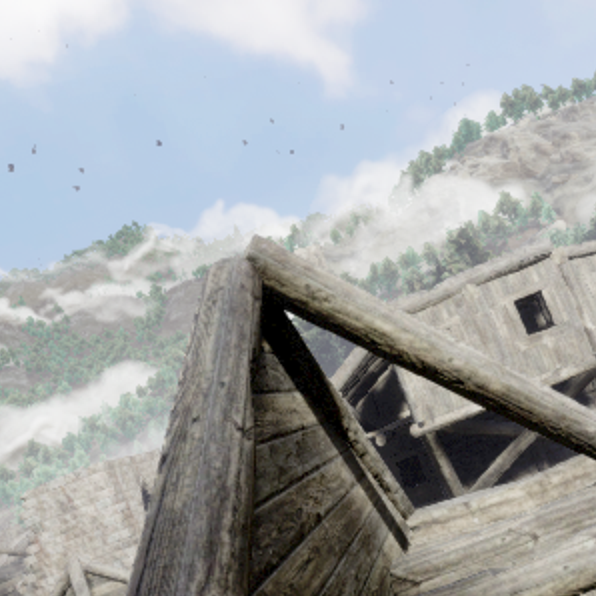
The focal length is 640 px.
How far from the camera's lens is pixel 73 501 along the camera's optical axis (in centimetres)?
3171

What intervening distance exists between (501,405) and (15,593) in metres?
48.0

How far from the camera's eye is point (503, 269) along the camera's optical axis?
49.2 feet

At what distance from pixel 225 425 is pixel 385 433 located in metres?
14.5

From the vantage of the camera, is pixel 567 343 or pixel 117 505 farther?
pixel 117 505

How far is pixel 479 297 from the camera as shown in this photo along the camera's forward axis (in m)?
15.1

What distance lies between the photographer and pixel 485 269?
49.6ft

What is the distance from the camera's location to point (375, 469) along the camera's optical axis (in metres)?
7.52

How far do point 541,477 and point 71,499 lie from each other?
28185 mm

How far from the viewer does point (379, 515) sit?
6.90 m

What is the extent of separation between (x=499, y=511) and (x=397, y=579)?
113 inches

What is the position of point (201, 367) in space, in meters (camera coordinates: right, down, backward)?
(-0.52, 0.42, -3.76)

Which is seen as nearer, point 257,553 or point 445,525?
point 257,553

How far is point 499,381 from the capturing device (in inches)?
221

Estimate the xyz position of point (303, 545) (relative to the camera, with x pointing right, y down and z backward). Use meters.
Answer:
(0.04, 1.67, -4.17)

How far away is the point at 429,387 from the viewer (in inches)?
591

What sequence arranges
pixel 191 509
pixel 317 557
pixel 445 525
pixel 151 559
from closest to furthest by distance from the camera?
pixel 151 559 < pixel 191 509 < pixel 317 557 < pixel 445 525

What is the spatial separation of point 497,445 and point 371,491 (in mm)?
10570

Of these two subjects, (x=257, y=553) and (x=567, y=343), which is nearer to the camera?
(x=257, y=553)

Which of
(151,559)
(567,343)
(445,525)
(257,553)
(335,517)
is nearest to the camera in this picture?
(151,559)

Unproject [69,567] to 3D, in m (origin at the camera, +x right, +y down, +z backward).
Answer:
(-7.68, 9.36, -22.75)

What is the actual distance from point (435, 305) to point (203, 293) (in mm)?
11291

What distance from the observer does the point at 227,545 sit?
2.57 meters
